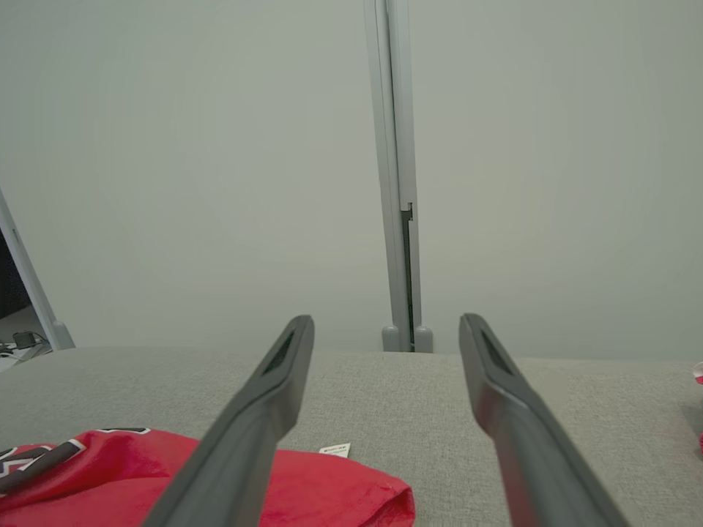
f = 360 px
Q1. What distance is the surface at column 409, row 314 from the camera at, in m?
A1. 0.772

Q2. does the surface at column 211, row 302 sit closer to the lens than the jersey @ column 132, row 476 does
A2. No

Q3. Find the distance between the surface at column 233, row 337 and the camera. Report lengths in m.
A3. 0.918

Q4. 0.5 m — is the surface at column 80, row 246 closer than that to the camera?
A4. No

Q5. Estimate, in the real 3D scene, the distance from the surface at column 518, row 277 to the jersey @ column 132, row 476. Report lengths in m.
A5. 0.639

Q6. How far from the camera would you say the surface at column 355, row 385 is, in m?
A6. 0.385

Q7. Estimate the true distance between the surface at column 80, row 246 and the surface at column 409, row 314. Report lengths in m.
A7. 0.840

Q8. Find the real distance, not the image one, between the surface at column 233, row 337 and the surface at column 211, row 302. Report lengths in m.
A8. 0.103

